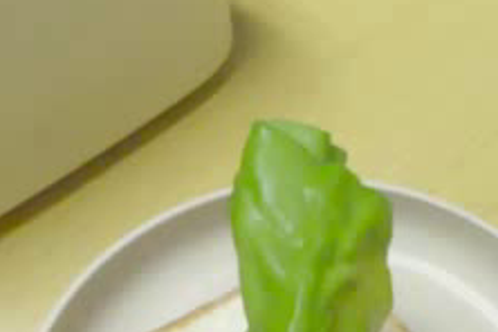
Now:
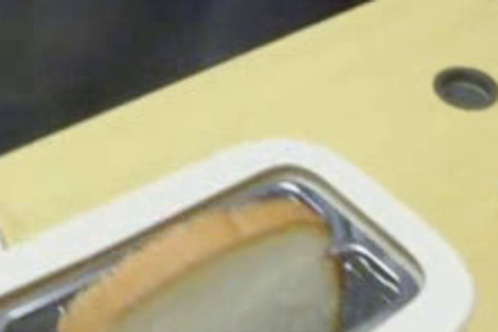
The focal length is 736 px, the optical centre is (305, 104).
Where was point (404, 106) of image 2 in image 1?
out of view
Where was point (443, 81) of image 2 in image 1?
out of view
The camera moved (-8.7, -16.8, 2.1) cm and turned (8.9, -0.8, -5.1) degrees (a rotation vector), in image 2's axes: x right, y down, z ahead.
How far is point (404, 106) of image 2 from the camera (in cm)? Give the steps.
In image 1: out of view, so can't triangulate
Depth ≈ 57.6 cm
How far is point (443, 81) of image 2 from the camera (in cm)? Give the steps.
In image 1: out of view, so can't triangulate
Depth ≈ 60.7 cm
